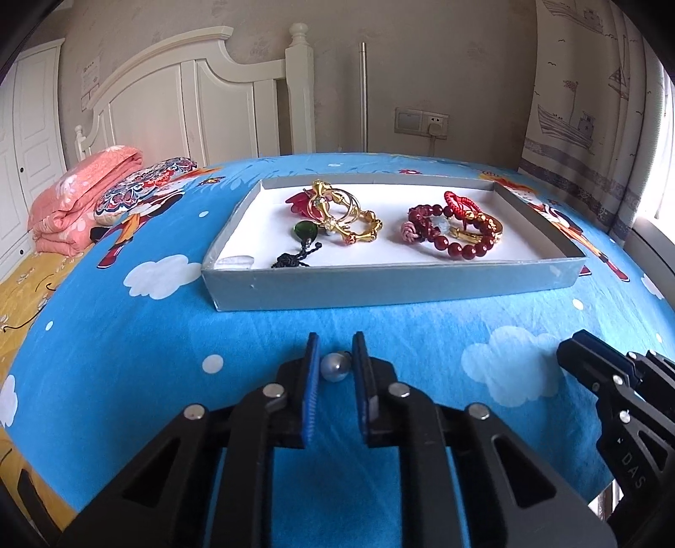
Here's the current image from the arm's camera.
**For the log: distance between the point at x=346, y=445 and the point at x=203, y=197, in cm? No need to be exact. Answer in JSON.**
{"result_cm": 36}

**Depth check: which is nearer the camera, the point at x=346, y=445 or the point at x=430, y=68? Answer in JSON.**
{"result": "point at x=346, y=445"}

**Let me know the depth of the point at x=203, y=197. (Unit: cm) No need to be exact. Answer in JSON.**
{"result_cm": 33}

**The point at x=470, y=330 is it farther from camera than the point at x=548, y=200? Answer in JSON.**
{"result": false}

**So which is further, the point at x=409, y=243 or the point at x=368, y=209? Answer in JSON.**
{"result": "point at x=368, y=209"}

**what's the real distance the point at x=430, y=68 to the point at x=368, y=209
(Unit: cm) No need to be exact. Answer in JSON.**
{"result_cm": 73}

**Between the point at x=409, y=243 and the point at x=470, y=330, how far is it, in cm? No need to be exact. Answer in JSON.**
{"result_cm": 10}

